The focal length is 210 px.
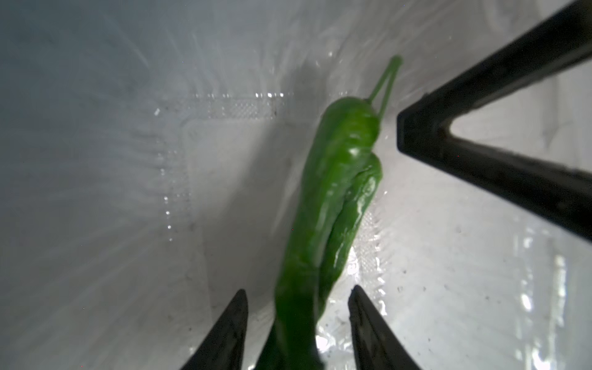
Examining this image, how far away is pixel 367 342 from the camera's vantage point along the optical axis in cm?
7.2

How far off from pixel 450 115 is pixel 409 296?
0.09m

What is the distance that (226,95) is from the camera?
8.9 centimetres

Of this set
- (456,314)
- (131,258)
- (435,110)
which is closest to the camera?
(435,110)

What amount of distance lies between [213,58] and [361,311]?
11.2 centimetres

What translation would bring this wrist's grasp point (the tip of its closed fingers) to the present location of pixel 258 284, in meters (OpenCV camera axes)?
(-0.017, -0.005, 0.004)

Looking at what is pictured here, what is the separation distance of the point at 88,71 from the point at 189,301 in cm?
9.7

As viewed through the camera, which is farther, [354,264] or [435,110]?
[354,264]

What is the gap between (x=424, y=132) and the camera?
2.71 inches

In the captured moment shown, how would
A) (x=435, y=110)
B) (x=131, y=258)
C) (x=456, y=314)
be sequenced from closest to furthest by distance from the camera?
(x=435, y=110) → (x=131, y=258) → (x=456, y=314)

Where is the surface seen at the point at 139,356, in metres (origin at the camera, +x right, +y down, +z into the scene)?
(-0.069, 0.073, 0.092)

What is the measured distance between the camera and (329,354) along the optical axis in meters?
0.11

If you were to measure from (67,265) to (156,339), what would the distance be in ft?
0.15

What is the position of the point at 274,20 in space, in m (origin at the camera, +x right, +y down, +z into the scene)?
(-0.009, -0.065, 0.090)

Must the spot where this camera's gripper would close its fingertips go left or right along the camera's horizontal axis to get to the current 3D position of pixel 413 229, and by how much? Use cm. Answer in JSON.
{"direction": "right", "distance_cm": 6.3}

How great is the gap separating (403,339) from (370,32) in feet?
0.50

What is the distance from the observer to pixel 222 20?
8.6 cm

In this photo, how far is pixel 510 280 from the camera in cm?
12.4

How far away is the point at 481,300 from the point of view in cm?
12.2

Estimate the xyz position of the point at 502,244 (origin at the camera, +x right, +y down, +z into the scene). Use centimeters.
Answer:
(12.1, 3.4, 12.0)

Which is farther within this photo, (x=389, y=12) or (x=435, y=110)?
(x=389, y=12)

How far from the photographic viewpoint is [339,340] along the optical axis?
0.357 ft

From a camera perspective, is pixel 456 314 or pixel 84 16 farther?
pixel 456 314

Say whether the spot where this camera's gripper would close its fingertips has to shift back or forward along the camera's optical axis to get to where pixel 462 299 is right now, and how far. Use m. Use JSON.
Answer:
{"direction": "forward", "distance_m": 0.024}

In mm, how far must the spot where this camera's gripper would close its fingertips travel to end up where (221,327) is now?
35

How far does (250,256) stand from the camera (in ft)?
0.32
